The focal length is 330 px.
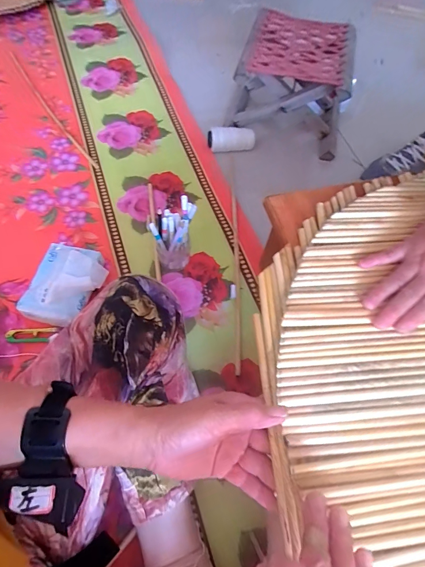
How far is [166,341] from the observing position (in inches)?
17.11

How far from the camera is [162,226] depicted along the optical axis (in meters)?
0.546

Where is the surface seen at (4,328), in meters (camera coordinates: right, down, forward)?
(-0.353, 0.077, 0.568)

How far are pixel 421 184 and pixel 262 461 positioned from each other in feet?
1.293

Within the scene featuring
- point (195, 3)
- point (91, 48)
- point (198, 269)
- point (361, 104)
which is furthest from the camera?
point (195, 3)

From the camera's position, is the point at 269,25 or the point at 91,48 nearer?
the point at 269,25

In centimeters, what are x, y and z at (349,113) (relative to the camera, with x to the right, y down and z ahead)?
(51.7, -63.8, 125.6)

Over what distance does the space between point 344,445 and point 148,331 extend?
0.823 ft

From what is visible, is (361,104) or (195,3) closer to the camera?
(361,104)

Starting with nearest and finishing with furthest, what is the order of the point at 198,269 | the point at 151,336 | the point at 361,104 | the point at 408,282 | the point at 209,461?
1. the point at 209,461
2. the point at 408,282
3. the point at 151,336
4. the point at 198,269
5. the point at 361,104

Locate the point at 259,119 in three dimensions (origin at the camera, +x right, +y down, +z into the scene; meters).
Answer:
(0.118, -0.413, 0.842)

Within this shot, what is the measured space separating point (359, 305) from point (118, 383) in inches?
11.42

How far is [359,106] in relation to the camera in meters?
1.221

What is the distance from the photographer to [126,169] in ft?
2.531

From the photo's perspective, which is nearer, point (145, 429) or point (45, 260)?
point (145, 429)

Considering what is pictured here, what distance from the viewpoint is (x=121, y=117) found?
2.833 feet

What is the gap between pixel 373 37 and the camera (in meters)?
1.046

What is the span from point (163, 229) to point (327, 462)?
403 millimetres

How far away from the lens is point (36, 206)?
701 mm

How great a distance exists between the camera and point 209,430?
0.909 ft

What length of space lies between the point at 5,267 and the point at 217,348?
16.57 inches

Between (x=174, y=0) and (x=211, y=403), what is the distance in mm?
1564

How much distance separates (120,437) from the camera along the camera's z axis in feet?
0.945
